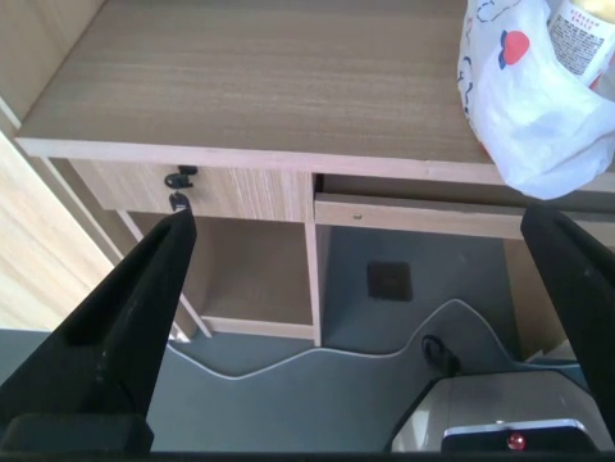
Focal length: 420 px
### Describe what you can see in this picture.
I see a wooden desk with a drawer and an open shelf below it, a white plastic bag on top, a pale cable running across the grey floor, and black gripper fingers at the sides.

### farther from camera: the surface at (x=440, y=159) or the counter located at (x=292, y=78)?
The counter located at (x=292, y=78)

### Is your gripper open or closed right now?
My gripper is open, with its two fingers spread wide apart.

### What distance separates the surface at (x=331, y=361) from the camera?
100.2 centimetres

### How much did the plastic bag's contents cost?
Can't tell from the photo.

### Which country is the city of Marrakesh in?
Morocco.

